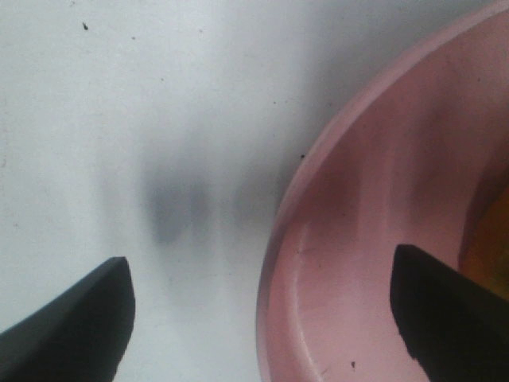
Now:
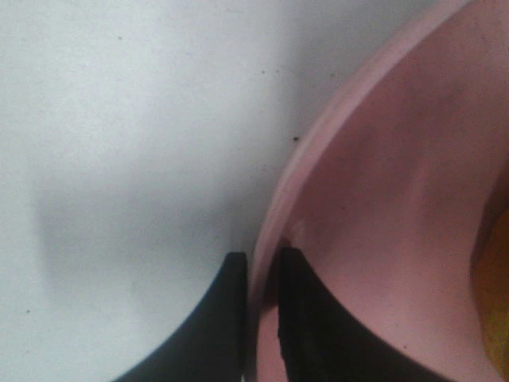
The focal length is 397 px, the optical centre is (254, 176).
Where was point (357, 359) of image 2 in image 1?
on the gripper
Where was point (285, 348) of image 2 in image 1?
on the gripper
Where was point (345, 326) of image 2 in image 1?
on the gripper
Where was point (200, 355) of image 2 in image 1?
on the gripper
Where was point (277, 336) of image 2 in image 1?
on the gripper
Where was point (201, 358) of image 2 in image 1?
on the gripper
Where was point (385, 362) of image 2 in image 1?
on the gripper
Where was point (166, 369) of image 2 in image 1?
on the gripper
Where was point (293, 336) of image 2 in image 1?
on the gripper
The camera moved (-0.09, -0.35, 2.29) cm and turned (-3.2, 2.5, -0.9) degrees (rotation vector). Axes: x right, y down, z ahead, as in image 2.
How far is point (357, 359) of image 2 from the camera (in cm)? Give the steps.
In image 1: it moves with the camera, so can't triangulate
Estimated depth ≈ 6.8 cm
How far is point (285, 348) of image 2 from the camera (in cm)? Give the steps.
In image 1: it moves with the camera, so can't triangulate
Estimated depth ≈ 8.5 cm
